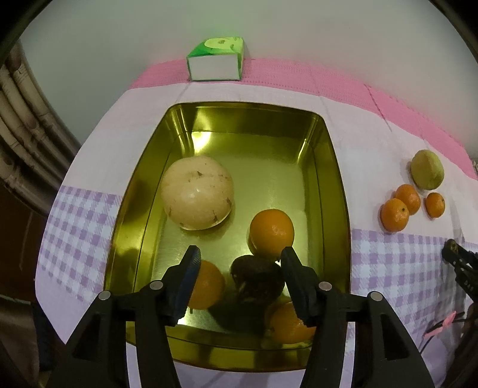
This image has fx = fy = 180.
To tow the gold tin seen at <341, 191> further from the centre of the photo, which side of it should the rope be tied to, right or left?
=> Right.
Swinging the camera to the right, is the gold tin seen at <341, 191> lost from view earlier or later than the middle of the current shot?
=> Later.
